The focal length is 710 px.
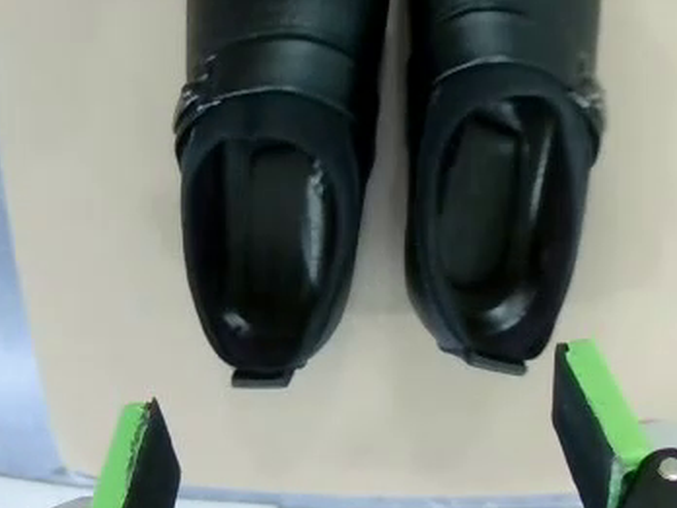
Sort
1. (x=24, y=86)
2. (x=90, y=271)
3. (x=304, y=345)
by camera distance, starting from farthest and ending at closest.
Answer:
(x=90, y=271) > (x=24, y=86) > (x=304, y=345)

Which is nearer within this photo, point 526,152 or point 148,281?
point 526,152

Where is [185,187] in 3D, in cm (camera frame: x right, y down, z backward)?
(-5.7, -2.5, -25.9)

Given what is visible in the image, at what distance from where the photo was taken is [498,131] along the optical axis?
257 mm

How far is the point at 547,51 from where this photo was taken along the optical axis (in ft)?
0.776

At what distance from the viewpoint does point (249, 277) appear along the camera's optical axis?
0.273 metres

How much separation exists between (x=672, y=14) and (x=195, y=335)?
0.302 metres

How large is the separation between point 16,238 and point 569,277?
28.5 cm

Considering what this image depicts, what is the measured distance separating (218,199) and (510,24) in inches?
4.93

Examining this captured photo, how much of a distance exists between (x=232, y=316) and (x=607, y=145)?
20.4 cm

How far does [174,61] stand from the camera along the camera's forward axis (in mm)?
325

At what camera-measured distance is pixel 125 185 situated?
350 millimetres

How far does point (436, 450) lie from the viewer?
40.6cm

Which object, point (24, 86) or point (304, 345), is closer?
point (304, 345)

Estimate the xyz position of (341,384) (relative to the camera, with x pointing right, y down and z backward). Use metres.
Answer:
(0.002, 0.073, -0.390)

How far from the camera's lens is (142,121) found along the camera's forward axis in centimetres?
33.7

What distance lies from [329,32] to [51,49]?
16.3 cm

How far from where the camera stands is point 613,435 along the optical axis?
10.4 centimetres

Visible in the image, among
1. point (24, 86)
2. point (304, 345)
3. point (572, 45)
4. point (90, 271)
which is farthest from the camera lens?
point (90, 271)

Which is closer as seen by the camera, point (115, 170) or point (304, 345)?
point (304, 345)

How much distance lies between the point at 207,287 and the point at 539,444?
24.0 cm

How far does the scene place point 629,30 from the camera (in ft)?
1.035

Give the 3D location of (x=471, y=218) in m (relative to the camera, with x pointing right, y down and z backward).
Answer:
(0.052, -0.013, -0.271)
